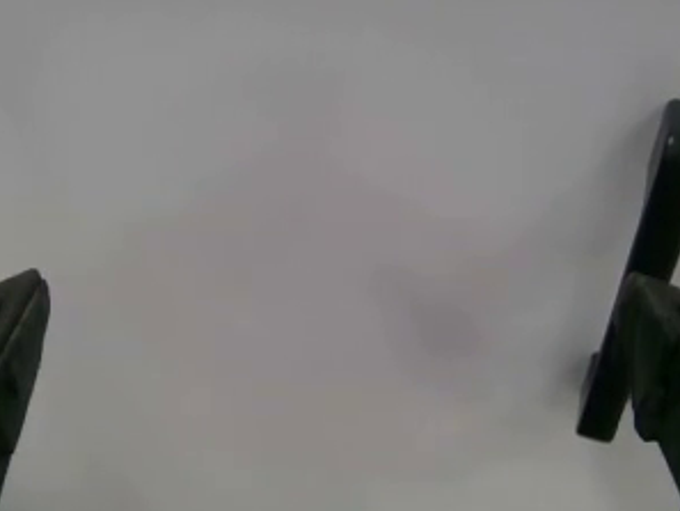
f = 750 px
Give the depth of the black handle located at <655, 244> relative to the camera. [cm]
18.3cm, roughly.
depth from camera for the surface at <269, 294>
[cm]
I'd estimate 27.2cm.
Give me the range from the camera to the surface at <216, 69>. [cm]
Roughly 23.1cm from the viewpoint.
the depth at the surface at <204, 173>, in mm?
Depth: 254mm.
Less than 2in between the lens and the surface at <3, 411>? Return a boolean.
false
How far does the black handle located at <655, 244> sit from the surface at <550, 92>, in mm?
It comes to 46mm.
